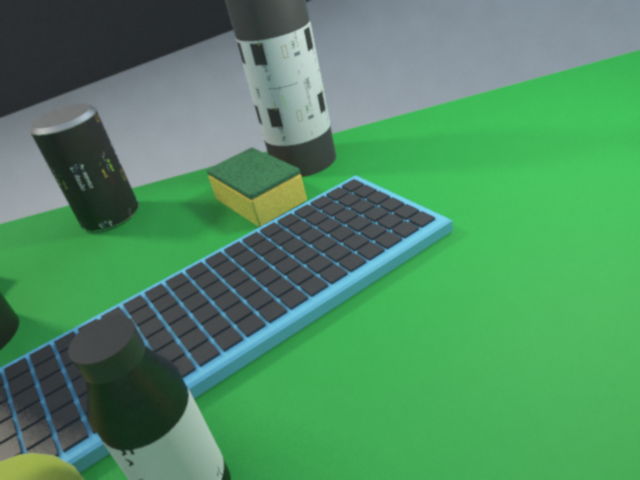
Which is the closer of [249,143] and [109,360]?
[109,360]

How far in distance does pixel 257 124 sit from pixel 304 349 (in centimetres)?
211.3

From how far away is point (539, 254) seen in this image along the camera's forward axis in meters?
0.42

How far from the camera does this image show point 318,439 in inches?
12.85

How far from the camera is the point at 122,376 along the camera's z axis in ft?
0.79

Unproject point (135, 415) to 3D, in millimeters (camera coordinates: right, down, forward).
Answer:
(-83, 79, 247)

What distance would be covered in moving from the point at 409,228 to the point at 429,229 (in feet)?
0.05

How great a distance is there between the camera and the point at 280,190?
1.737ft

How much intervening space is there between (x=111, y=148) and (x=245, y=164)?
0.459 ft

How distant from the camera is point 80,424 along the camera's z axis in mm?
350

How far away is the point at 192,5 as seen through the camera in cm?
373.6

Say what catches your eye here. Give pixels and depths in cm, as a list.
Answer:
- can [85, 166]: 54.3 cm
- bottle [143, 406]: 24.8 cm

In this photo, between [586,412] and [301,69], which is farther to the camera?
[301,69]

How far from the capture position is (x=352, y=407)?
34.0cm

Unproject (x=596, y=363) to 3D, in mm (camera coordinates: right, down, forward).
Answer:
(167, 75, 331)

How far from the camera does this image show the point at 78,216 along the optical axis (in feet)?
1.90

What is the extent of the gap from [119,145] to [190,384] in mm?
2377

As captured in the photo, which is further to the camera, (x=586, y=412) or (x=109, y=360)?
(x=586, y=412)
